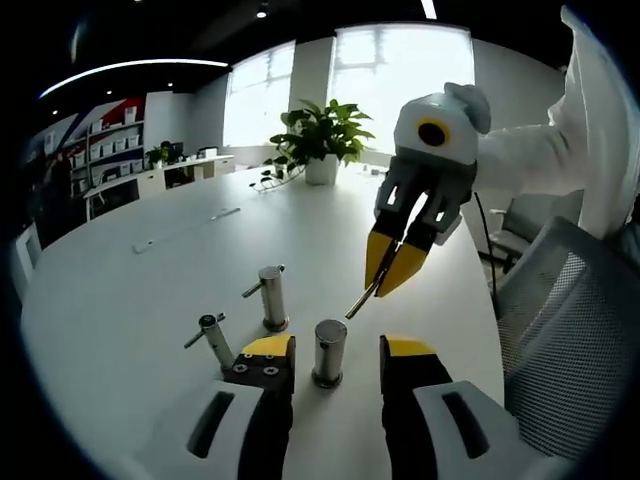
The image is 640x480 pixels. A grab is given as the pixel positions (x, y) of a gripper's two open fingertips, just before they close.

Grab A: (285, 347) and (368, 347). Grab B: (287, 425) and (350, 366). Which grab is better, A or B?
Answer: A

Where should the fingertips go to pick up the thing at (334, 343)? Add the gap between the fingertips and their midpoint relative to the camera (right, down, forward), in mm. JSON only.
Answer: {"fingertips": [[298, 382], [354, 334]], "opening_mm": 61, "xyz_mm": [-3, 81, 137]}

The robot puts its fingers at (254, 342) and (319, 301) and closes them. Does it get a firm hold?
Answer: No

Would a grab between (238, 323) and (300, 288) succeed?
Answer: Yes

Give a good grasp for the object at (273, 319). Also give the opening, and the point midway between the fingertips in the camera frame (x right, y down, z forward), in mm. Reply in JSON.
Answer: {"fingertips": [[252, 296], [292, 304]], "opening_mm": 40, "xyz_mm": [-56, 52, 185]}

